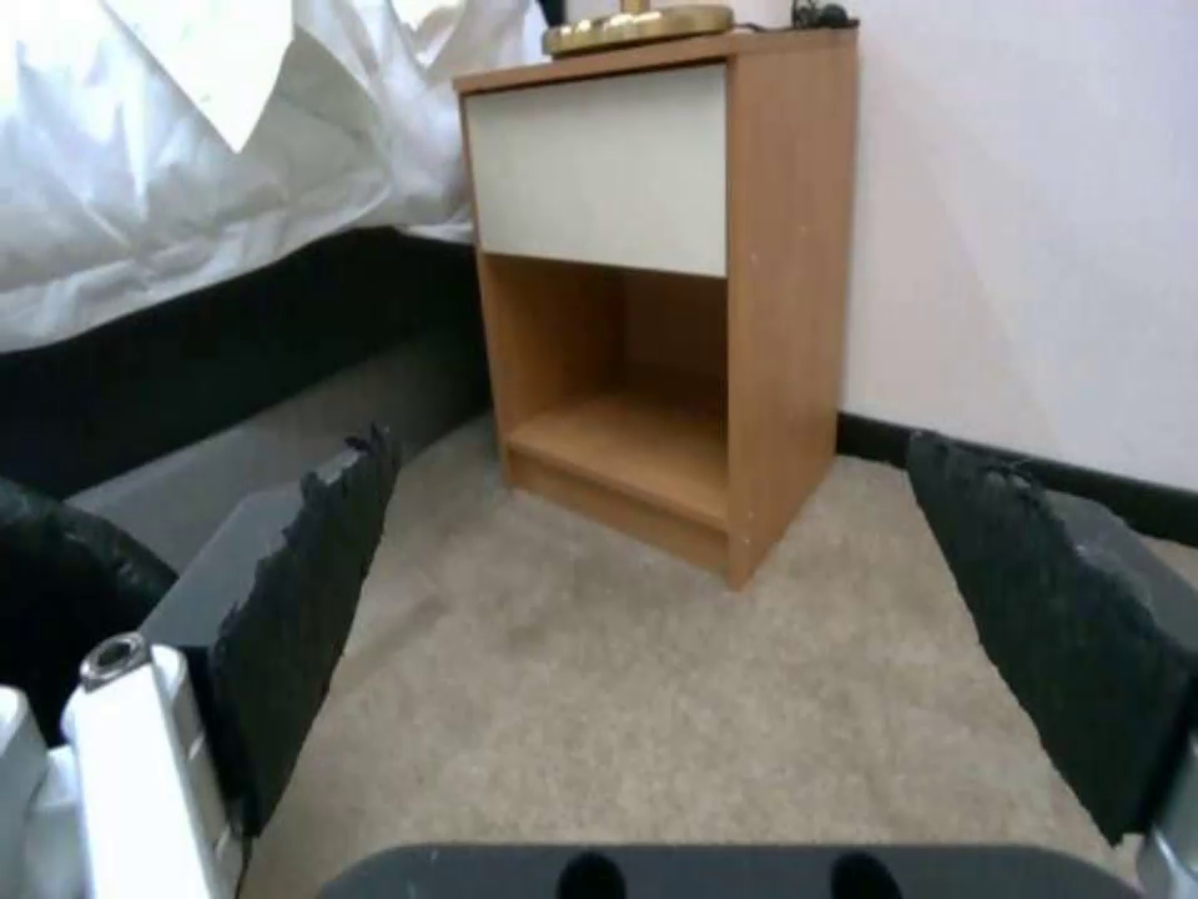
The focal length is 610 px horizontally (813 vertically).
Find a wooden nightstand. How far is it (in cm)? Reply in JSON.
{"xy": [663, 189], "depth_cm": 61.7}
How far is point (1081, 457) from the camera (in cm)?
73.6
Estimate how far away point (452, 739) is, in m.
0.581
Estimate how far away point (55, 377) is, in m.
0.560
